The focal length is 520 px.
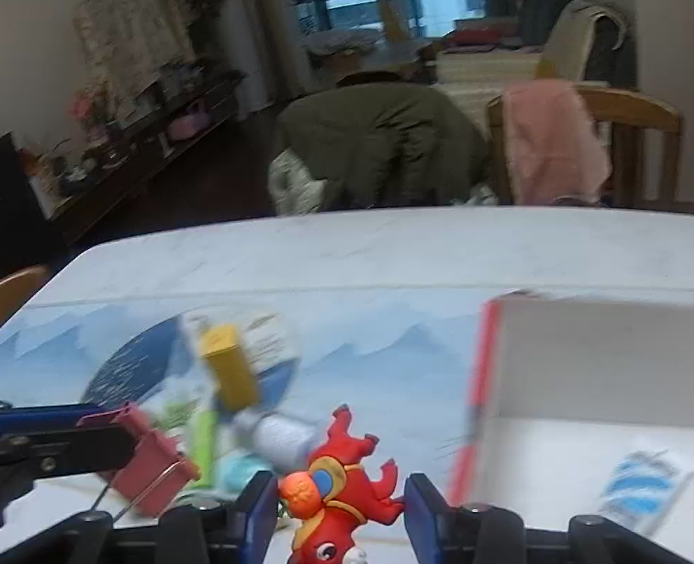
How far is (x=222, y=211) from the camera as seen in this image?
2.97 m

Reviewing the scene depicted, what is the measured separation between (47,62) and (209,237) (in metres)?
2.96

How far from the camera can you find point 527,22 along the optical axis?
11.471ft

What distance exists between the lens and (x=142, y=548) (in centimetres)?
8.1

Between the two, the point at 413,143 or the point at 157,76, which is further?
the point at 157,76

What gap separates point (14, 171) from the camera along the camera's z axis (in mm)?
2260

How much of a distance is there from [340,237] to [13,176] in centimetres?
236.9

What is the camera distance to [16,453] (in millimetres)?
133

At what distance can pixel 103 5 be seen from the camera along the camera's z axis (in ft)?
10.33

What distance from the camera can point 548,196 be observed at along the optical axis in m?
1.16

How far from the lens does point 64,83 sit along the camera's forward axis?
9.546 ft

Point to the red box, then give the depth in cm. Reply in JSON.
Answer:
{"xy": [668, 362], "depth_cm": 30.8}

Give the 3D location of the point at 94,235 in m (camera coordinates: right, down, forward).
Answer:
(-1.526, -0.326, 2.922)

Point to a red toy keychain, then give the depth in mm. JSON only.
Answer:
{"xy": [336, 502], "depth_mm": 128}

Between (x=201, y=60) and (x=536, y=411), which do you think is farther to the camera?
(x=201, y=60)

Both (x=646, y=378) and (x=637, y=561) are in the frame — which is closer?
(x=637, y=561)

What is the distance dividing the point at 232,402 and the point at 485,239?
353 mm

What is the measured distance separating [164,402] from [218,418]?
7.2cm

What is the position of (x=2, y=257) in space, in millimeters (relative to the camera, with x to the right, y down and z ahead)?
(-1700, -185, 2189)
